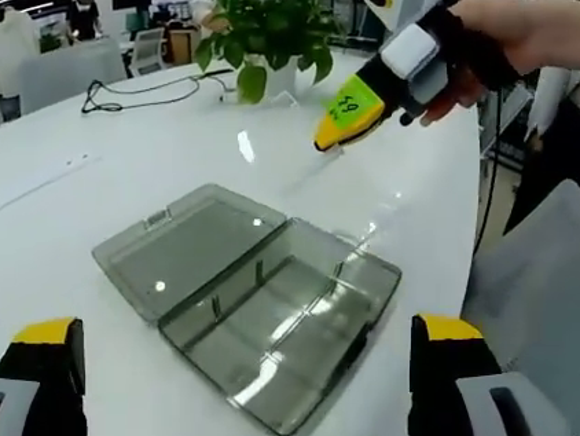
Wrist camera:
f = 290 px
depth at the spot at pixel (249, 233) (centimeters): 27.7
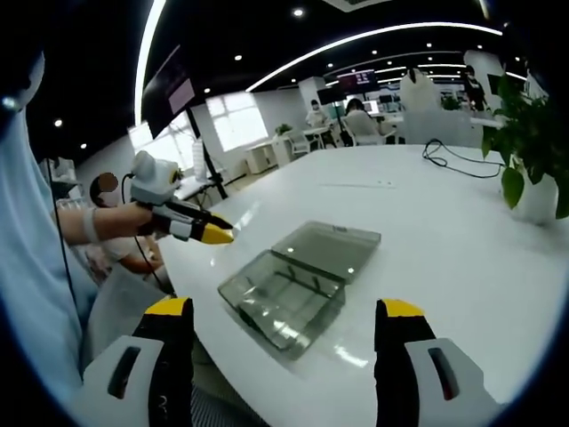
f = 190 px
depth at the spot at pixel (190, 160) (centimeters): 426.0
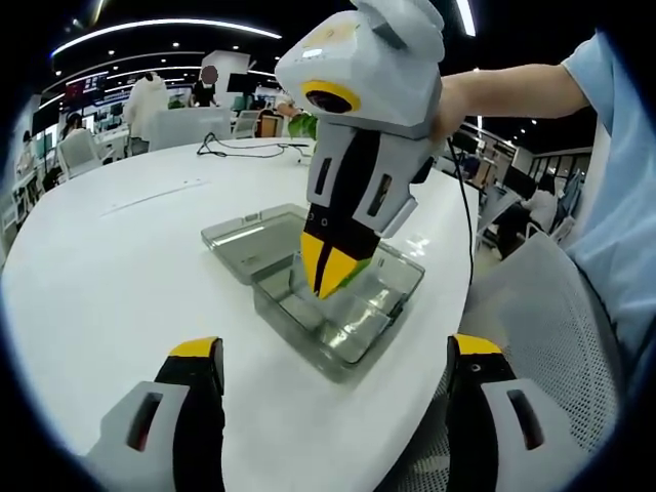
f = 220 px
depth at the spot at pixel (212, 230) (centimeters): 24.4
